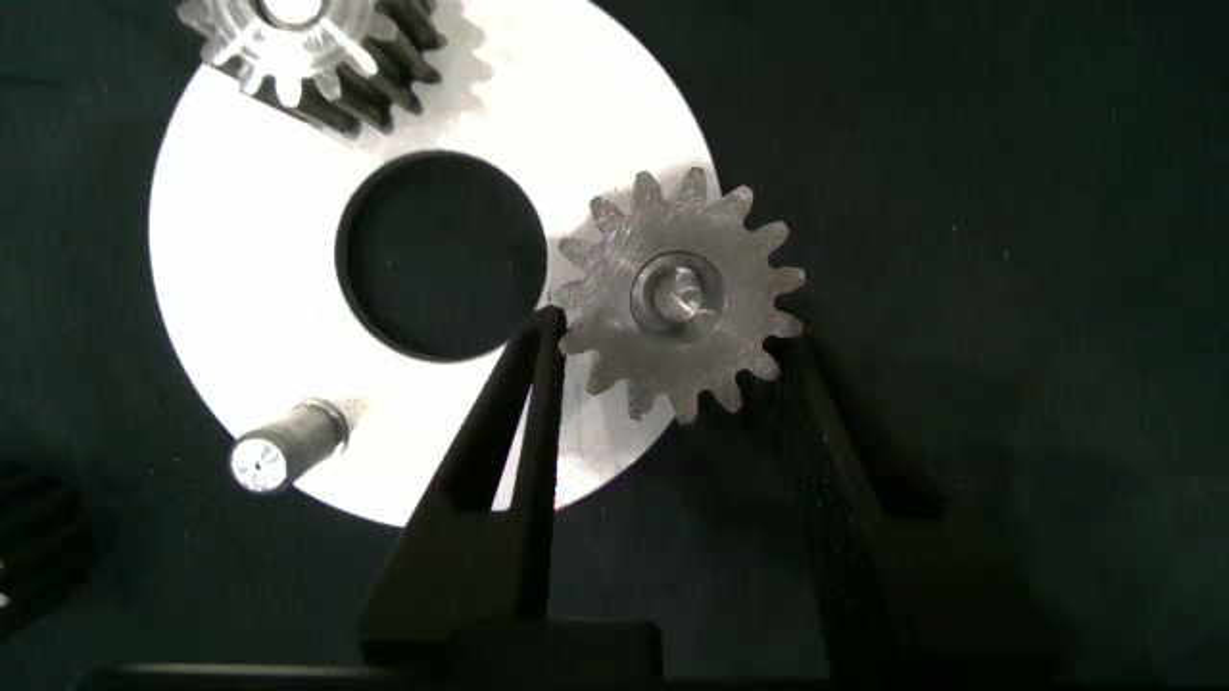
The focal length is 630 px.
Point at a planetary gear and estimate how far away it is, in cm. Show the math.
Pixel: (673, 298)
Edge pixels: (673, 405), (682, 181)
Span in pixels = √((682 − 673)² + (405 − 181)²) = 224 px
Real span ≈ 3.9 cm
Depth = focal length × real span / span in pixels = 630 × 3.9 / 224 = 11.0 cm
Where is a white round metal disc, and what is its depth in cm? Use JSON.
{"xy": [557, 104], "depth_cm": 14.2}
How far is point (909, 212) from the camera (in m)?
0.158
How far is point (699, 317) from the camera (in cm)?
10.8
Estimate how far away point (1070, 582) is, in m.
0.175
